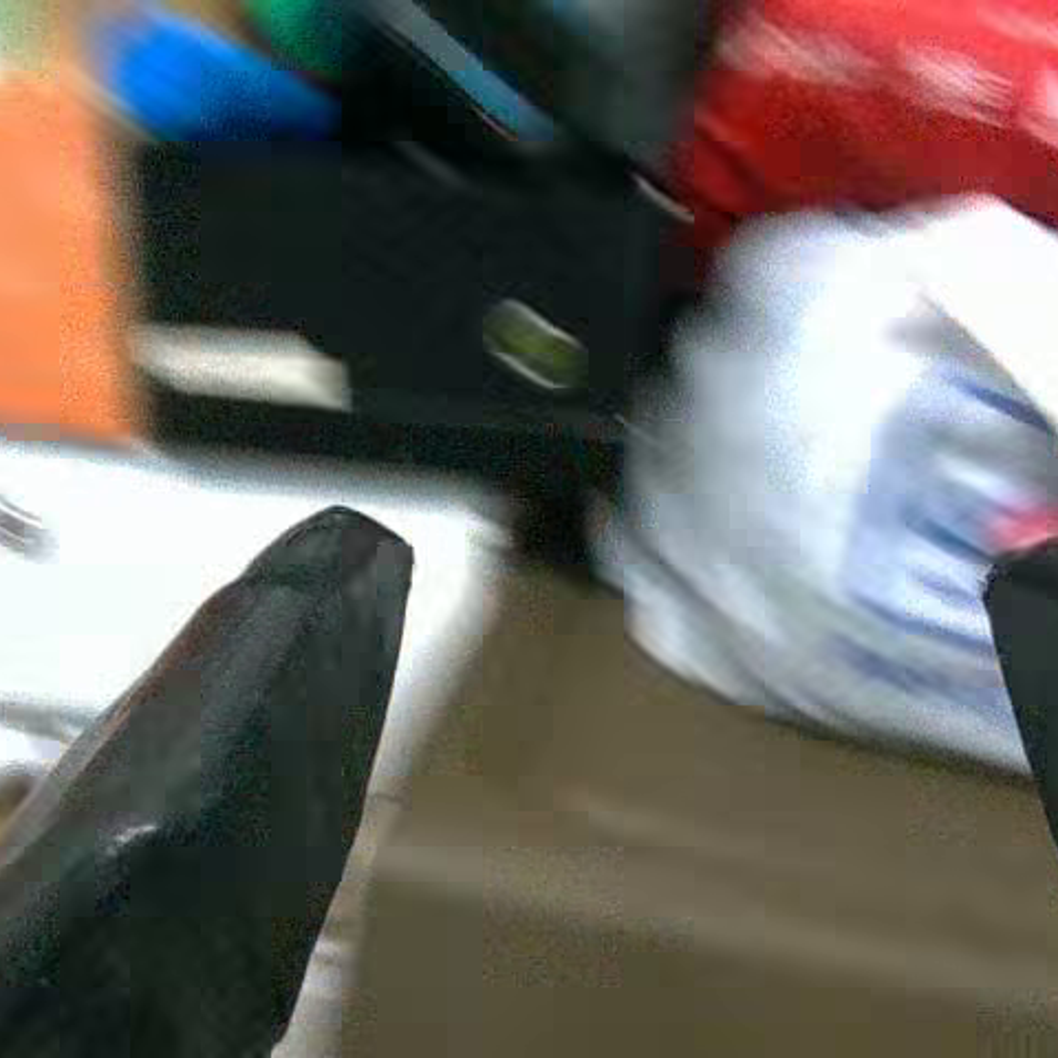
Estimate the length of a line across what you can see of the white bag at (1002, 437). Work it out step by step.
Physical span ≈ 21.4 cm
Endpoints: (936, 749), (1046, 231)
Span in pixels = √((1046 − 936)² + (749 − 231)²) = 530 px
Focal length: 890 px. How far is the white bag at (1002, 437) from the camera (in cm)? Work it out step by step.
Distance = focal length × physical span / span in pixels = 890 × 21.4 / 530 = 35.9 cm
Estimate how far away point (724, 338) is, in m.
0.400
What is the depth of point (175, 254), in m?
0.343
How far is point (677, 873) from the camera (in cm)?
26.3
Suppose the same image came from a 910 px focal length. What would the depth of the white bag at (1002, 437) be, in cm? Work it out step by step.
Distance = focal length × physical span / span in pixels = 910 × 21.4 / 530 = 36.7 cm
